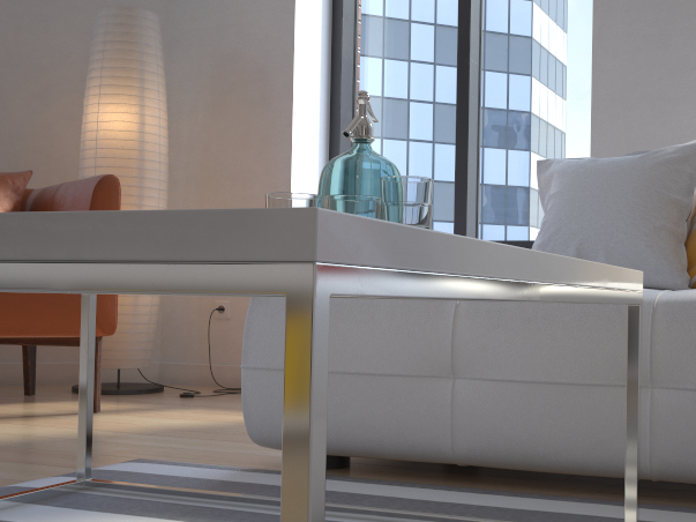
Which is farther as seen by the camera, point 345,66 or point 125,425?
point 345,66

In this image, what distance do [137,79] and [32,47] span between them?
2.18ft

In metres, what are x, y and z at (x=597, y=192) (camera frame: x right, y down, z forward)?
(0.66, -0.18, 2.68)

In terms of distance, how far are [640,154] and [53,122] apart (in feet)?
9.01

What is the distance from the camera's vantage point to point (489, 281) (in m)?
0.90

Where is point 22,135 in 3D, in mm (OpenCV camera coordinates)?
(-1388, -536, 4540)

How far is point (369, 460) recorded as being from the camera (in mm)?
2503

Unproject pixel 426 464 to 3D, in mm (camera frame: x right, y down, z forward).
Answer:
(188, 488, 2437)

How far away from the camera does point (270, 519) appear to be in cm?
177

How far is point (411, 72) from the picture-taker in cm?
472

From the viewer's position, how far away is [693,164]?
8.77 feet

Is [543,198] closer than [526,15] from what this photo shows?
Yes

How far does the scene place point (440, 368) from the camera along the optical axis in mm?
2133

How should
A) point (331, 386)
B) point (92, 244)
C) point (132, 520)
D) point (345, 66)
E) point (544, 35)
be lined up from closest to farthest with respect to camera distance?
point (92, 244) → point (132, 520) → point (331, 386) → point (544, 35) → point (345, 66)

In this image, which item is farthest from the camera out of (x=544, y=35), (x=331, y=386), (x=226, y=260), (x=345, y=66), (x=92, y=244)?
(x=345, y=66)

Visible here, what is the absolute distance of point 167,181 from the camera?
431 centimetres

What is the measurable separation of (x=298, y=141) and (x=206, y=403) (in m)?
1.28

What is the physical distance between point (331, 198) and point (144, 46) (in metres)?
3.06

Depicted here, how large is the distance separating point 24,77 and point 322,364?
4.24 meters

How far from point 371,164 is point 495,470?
1.10 meters

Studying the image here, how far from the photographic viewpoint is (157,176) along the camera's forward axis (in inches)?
166

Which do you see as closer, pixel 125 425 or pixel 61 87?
pixel 125 425

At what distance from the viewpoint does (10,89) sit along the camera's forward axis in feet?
14.9
